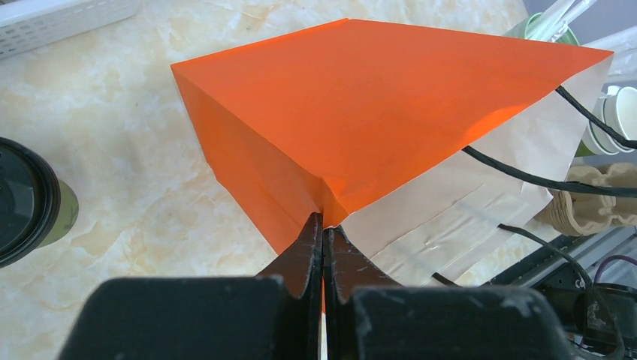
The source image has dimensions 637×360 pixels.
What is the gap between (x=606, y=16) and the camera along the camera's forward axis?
0.58 m

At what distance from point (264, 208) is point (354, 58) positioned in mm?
134

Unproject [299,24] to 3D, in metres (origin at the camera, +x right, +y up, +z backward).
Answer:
(-0.033, 0.210, -0.435)

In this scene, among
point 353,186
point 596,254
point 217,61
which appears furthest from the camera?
point 596,254

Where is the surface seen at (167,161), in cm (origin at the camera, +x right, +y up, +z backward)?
(-16.8, 2.0, -34.9)

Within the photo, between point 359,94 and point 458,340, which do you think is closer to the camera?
point 458,340

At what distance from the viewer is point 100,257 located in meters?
0.31

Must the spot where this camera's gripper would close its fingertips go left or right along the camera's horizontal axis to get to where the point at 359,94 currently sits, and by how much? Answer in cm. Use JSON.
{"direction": "right", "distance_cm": 2.2}

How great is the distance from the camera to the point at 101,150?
0.33 meters

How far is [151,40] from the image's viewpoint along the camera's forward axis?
36.2 cm

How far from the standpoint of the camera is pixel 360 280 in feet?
0.25

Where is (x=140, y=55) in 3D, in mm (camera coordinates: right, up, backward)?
(-202, 138, -355)

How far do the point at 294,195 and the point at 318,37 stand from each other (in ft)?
0.69

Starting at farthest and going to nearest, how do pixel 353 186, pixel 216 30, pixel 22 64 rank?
pixel 216 30 → pixel 22 64 → pixel 353 186

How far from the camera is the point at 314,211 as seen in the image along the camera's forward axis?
0.14 metres

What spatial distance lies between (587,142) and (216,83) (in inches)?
20.30

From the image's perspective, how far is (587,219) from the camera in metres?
0.50

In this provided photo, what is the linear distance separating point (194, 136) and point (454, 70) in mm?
277

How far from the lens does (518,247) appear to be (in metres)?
0.52

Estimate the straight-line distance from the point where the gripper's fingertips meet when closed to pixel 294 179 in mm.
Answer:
25

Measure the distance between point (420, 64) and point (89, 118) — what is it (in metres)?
0.32

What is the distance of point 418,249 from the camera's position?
44.9 centimetres

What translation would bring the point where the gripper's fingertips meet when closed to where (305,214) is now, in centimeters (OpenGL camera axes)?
(-0.9, 0.2, -1.5)

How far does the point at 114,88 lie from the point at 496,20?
2.051 ft

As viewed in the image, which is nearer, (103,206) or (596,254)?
(103,206)

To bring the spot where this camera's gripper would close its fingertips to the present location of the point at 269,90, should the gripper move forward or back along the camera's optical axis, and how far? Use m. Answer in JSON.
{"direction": "forward", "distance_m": 0.069}
